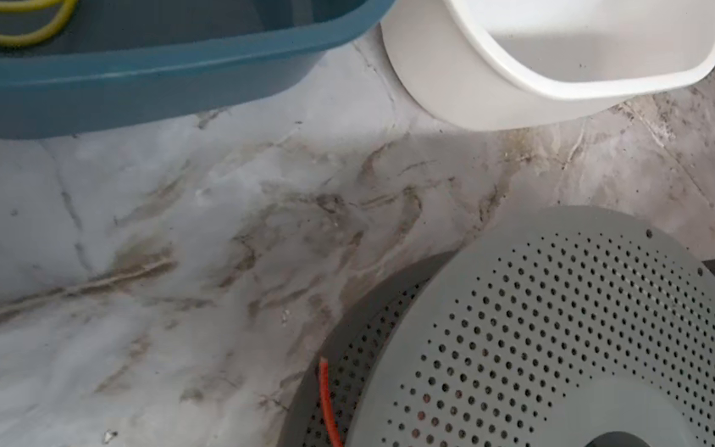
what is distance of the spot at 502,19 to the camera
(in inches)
11.3 inches.
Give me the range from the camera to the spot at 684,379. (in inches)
7.3 inches.
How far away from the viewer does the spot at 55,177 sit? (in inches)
7.7 inches.
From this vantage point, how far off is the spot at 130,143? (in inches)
8.2 inches.
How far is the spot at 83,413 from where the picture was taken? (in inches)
7.2 inches.
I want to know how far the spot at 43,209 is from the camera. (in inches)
7.6 inches.
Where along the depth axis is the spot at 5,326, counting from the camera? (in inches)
7.2 inches.
